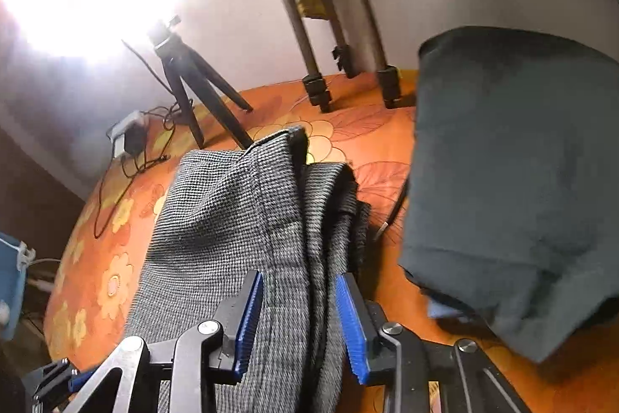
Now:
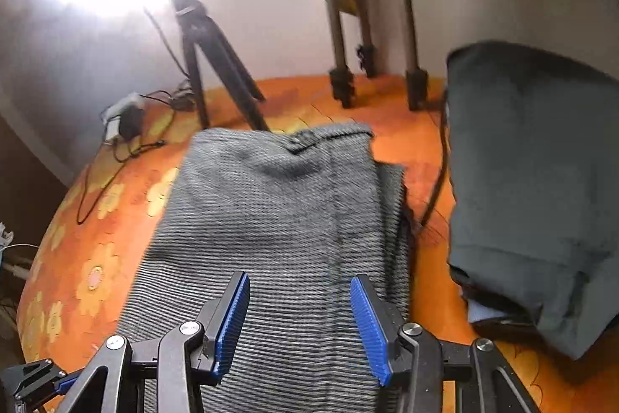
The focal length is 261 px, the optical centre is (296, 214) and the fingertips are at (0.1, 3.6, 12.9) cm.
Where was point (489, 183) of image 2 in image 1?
[447, 179]
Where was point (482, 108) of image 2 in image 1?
[447, 101]
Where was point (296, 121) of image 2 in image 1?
[278, 129]
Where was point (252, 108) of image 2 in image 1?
[233, 123]
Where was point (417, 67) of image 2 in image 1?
[385, 65]
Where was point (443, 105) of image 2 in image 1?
[416, 100]
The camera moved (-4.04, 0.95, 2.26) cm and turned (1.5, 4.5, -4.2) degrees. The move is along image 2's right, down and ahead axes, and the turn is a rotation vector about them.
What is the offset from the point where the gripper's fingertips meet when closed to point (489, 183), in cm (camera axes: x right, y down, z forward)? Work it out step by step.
In image 1: (447, 179)
Lens distortion: too large to triangulate
Estimated depth ~ 13.6 cm
Right of the camera ~ 12.8 cm
Down from the camera ~ -2.1 cm
From the fingertips = (right, down, depth) - fingertips = (12.8, -2.1, 13.6) - (0.1, 3.6, 12.9) = (12.7, -5.7, 0.7) cm
Would closing now pinch that exact spot? no
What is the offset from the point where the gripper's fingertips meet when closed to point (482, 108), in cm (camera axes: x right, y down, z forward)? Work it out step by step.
In image 1: (447, 101)
Lens distortion: too large to triangulate
Estimated depth ~ 16.9 cm
Right of the camera ~ 16.2 cm
Down from the camera ~ -9.2 cm
From the fingertips = (right, down, depth) - fingertips = (16.2, -9.2, 16.9) - (0.1, 3.6, 12.9) = (16.1, -12.8, 4.0) cm
Would closing now pinch that exact spot? no
